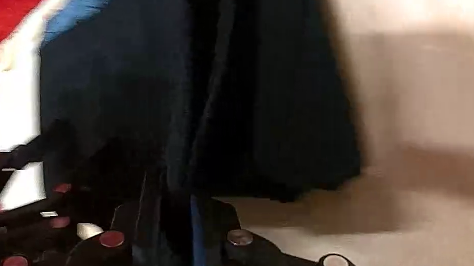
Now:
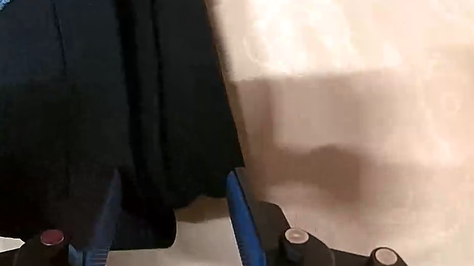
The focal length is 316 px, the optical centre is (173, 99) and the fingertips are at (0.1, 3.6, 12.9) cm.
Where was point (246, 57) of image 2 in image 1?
[362, 25]
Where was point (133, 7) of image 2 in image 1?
out of view
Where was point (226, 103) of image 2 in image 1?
[337, 86]
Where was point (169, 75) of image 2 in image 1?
[265, 55]
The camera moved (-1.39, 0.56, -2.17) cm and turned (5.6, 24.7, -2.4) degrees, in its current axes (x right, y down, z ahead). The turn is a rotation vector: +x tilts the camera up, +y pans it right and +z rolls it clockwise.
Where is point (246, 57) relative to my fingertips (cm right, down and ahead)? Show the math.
In image 1: (362, 25)
Lens distortion: too large to triangulate
Depth ≈ 18.7 cm
Right of the camera = (x - centre x) * depth / focal length = (246 - 173) * 18.7 / 316 = 4.3 cm
Down from the camera = (y - centre y) * depth / focal length = (57 - 99) * 18.7 / 316 = -2.5 cm
Offset = (right, down, depth) - fingertips = (4.3, -2.5, 18.7) - (0.1, 3.6, 12.9) = (4.2, -6.1, 5.8) cm
Would the fingertips close on that exact spot? no
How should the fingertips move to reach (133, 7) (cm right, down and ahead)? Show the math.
In image 1: out of view, so can't triangulate
Depth ≈ 15.4 cm
Right of the camera ≈ -2.0 cm
Down from the camera ≈ -4.7 cm
Offset = (right, down, depth) - fingertips = (-2.0, -4.7, 15.4) - (0.1, 3.6, 12.9) = (-2.1, -8.3, 2.5) cm
Would the fingertips close on that exact spot? no
